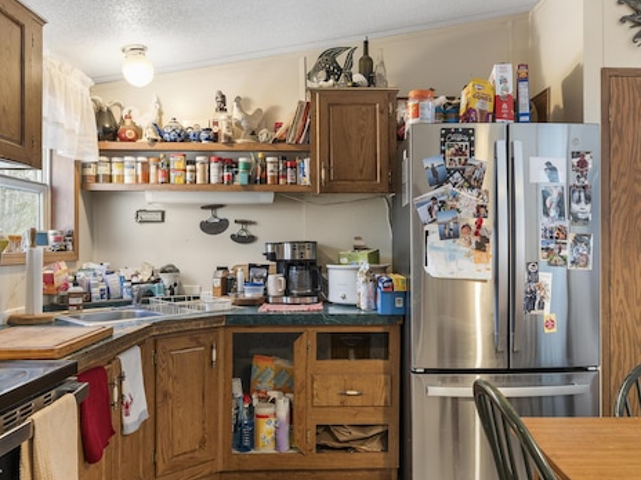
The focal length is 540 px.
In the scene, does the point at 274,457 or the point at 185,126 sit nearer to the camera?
the point at 274,457

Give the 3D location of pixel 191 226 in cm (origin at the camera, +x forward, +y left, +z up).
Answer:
(331, 77, 8)

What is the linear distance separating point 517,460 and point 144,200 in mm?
2454

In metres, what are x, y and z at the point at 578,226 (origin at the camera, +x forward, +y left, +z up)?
(2.29, -1.12, 0.06)

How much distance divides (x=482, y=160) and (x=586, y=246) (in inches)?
23.0

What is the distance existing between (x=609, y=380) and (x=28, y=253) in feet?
8.68

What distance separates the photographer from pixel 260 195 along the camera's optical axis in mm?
3138

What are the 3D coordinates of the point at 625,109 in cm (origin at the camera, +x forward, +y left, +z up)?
(246, -142, 61)

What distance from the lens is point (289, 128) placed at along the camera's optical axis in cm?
310

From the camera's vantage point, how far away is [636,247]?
2453 mm

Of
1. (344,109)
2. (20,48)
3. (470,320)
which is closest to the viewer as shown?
(20,48)

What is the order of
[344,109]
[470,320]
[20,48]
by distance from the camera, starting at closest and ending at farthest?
[20,48] < [470,320] < [344,109]

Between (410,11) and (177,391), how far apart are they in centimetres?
227

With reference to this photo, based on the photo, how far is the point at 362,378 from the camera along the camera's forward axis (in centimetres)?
259

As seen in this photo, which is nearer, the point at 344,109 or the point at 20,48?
the point at 20,48

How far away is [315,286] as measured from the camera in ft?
9.95

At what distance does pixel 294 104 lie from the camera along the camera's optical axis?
3.29 metres

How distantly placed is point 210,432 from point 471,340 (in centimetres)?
129

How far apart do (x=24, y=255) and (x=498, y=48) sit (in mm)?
2782

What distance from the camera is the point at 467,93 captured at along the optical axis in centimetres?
247

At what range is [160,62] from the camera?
10.3 feet

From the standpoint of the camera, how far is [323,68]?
3035mm
